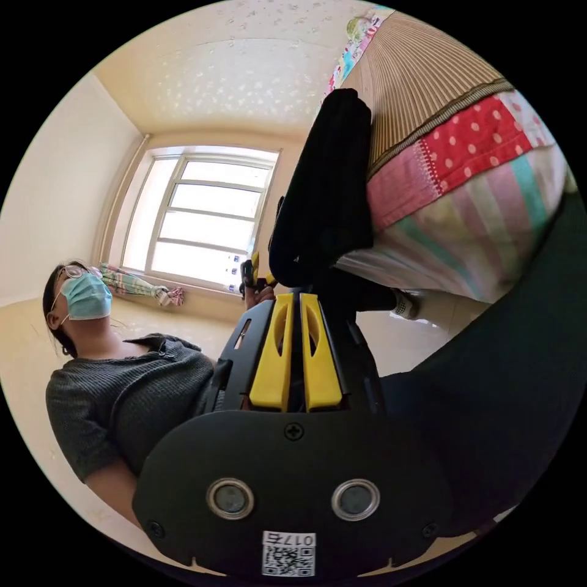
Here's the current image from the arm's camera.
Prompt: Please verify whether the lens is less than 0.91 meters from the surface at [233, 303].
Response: No.

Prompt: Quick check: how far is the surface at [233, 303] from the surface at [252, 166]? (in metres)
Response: 1.83 meters.

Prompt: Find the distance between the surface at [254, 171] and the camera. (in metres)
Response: 1.88 meters.

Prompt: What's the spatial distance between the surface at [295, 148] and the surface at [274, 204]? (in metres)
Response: 0.83 meters.

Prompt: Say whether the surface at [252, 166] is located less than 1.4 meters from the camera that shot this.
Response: No.

